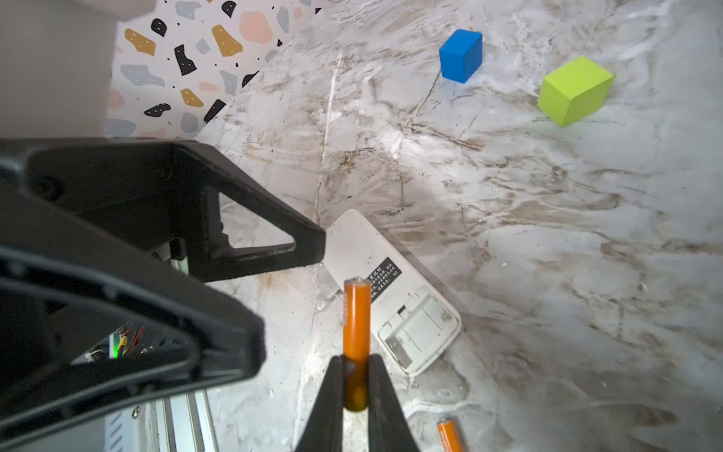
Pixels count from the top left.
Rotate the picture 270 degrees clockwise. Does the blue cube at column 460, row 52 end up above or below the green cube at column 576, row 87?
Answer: Below
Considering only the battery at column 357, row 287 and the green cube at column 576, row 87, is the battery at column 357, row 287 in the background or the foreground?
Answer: The foreground
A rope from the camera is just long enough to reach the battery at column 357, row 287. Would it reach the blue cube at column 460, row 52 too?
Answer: No
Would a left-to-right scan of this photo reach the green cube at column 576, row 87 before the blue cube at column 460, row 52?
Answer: No
